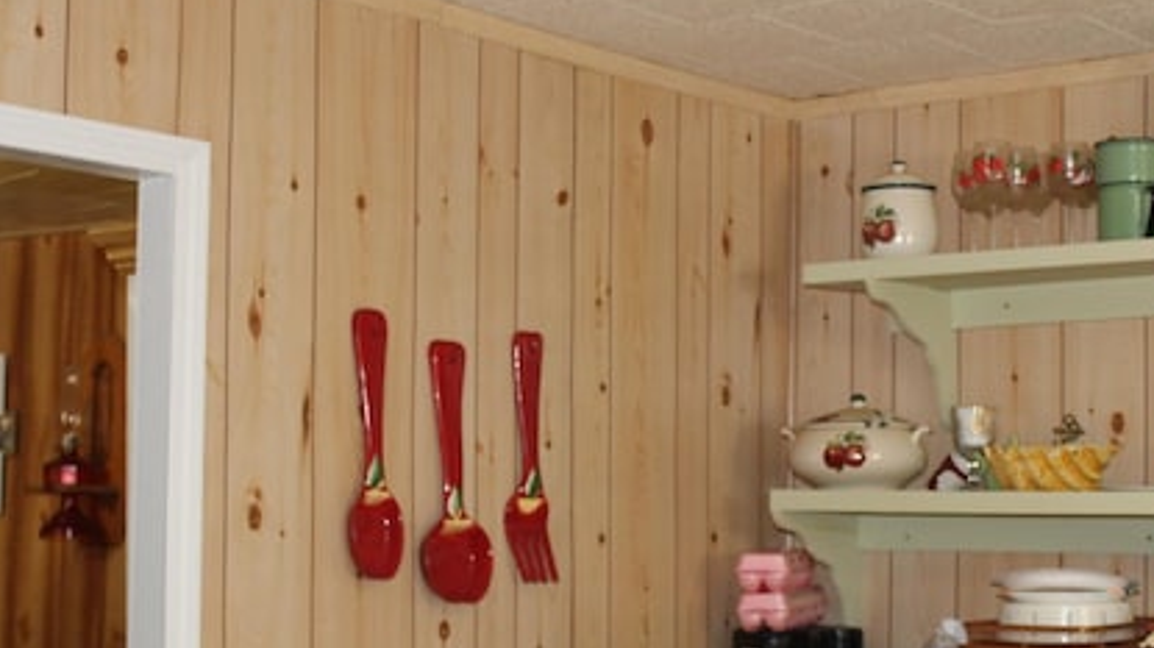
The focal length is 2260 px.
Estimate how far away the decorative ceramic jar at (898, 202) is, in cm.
383.8
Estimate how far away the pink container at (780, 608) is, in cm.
393.9
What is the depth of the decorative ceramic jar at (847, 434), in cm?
382.6
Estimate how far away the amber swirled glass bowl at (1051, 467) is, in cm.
361.1
